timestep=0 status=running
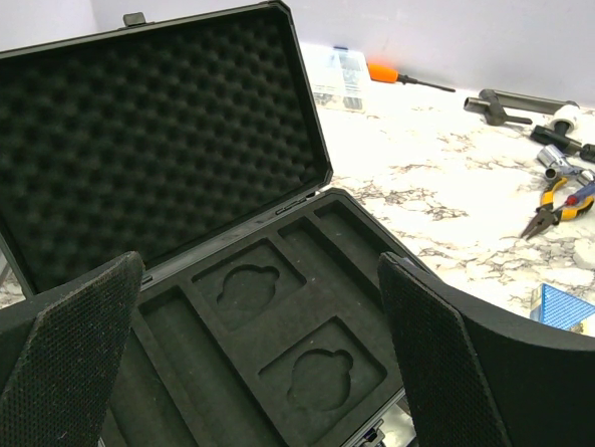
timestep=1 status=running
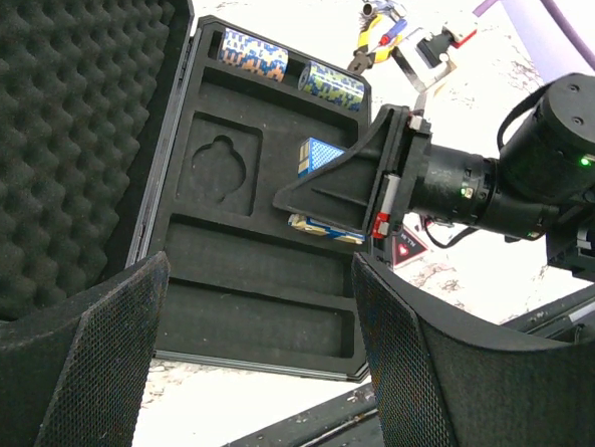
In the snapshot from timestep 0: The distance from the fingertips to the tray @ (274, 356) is 0.207 meters.
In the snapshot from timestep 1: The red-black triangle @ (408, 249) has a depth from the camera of 0.464 meters.
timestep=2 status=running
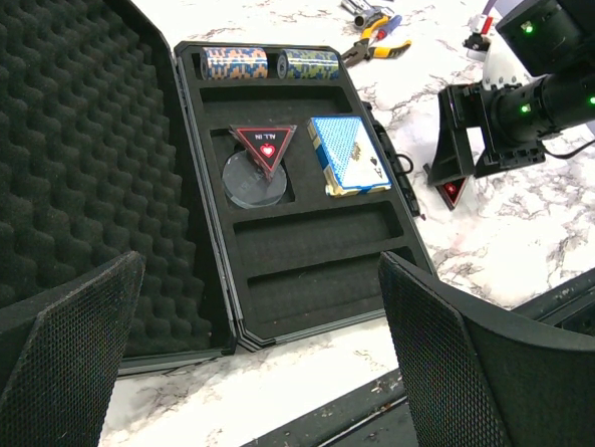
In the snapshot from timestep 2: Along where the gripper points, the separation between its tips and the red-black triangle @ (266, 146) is 0.221 meters.
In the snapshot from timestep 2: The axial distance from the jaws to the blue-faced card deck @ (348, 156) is 0.225 meters.
